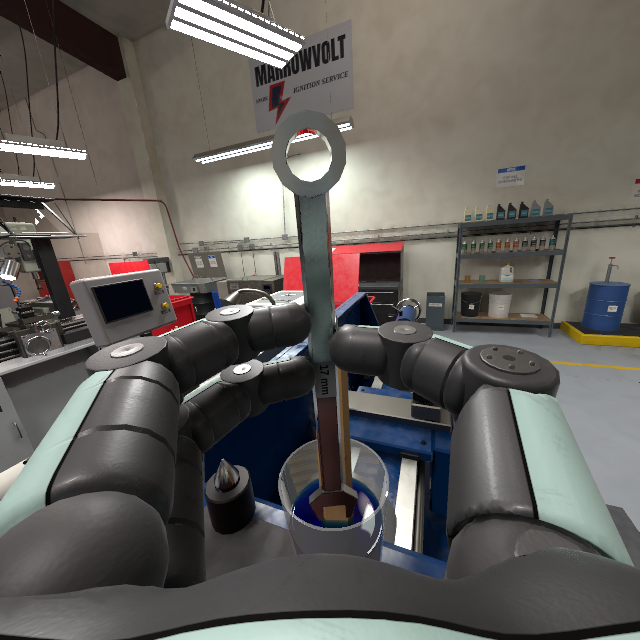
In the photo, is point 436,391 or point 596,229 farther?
point 596,229

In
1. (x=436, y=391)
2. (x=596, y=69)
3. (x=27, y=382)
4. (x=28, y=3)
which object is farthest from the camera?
(x=28, y=3)

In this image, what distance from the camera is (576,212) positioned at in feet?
12.372

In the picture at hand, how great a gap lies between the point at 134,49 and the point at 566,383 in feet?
30.841

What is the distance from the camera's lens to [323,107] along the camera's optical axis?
14.981ft

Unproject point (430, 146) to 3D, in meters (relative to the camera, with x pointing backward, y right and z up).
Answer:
(-4.176, 1.723, 2.705)

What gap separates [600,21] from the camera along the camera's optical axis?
10.524 ft

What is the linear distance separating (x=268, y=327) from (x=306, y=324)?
0.018 meters

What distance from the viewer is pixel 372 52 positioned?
4.108 meters

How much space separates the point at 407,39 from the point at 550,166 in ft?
9.047

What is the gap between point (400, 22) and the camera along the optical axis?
3886mm

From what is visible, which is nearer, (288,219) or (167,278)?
(288,219)

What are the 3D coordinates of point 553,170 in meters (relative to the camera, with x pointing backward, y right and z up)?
(-3.735, 3.256, 2.084)

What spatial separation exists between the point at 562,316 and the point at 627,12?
12.085 feet

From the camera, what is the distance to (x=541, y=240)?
3701 millimetres

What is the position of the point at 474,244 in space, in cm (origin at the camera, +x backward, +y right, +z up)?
(-400.2, 230.9, 112.8)

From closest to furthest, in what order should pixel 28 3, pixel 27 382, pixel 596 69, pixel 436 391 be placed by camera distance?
1. pixel 436 391
2. pixel 27 382
3. pixel 596 69
4. pixel 28 3

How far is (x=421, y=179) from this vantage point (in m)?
4.346

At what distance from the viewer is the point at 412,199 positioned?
4.475 metres

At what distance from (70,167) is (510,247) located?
10.657 metres

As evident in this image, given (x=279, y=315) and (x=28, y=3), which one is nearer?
(x=279, y=315)

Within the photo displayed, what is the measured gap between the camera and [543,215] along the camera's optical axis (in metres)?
3.617

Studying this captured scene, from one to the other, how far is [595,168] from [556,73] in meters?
1.324
